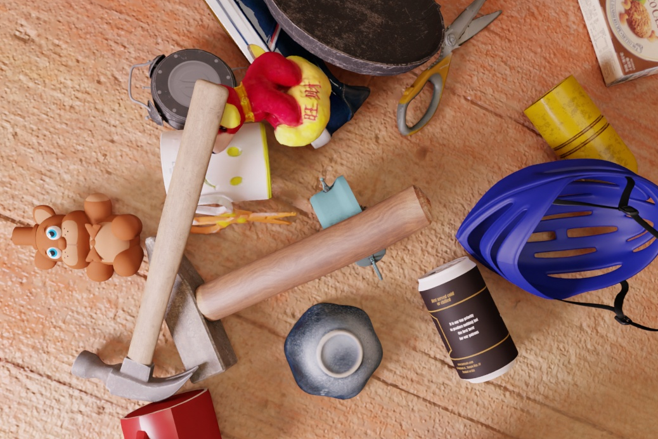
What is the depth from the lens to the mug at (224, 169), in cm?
62.0
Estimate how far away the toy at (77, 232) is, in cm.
59.7
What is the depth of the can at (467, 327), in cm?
65.5
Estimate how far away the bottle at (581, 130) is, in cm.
70.5
